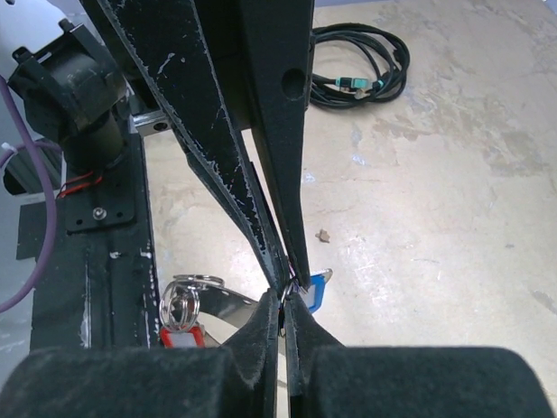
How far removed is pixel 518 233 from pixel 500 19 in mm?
432

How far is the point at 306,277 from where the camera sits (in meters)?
0.152

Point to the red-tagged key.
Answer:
[182, 338]

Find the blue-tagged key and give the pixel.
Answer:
(315, 288)

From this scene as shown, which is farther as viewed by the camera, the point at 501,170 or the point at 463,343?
the point at 501,170

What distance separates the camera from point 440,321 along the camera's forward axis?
37.1cm

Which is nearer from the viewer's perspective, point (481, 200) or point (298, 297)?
point (298, 297)

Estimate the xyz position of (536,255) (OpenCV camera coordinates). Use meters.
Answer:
(0.279, 0.051, 0.412)

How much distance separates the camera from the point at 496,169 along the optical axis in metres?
0.476

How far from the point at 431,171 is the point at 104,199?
1.239 feet

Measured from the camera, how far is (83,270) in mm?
384

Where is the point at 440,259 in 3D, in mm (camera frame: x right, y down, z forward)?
(171, 53, 406)

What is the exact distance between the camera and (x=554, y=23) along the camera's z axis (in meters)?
0.656

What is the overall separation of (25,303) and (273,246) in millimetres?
329

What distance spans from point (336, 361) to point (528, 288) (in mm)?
442

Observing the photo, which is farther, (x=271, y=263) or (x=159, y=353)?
(x=271, y=263)

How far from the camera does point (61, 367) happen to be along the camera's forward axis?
3.3 cm

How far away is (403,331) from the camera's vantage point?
365mm

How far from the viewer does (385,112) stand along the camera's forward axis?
1.715ft
